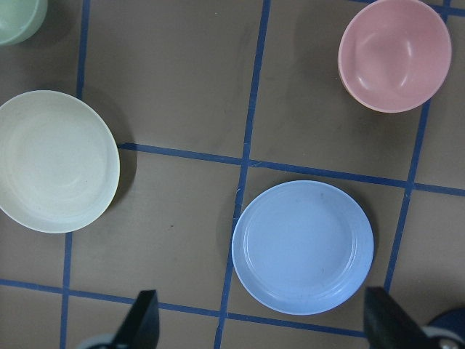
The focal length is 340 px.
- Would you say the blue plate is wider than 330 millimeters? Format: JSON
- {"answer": false}
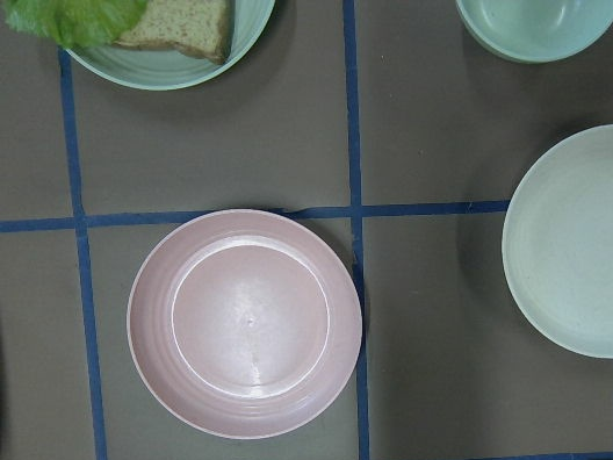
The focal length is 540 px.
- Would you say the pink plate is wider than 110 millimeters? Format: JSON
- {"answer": true}
